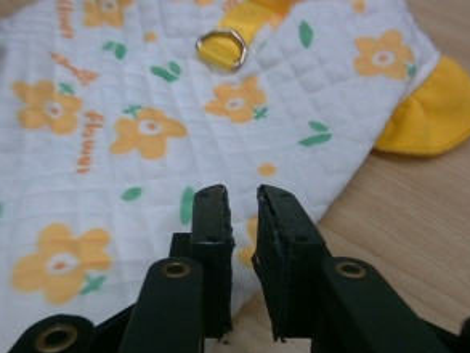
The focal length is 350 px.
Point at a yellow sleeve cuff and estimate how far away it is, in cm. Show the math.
Position in the image: (446, 109)
Edges: (407, 98), (459, 143)
Span in pixels = sqrt((459 - 407)**2 + (143 - 98)**2) = 69 px
Physical span ~ 3.1 cm
Distance = focal length * physical span / span in pixels = 350 * 3.1 / 69 = 15.7 cm
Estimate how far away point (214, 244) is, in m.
0.075
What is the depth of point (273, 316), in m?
0.081
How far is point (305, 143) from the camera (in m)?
0.130
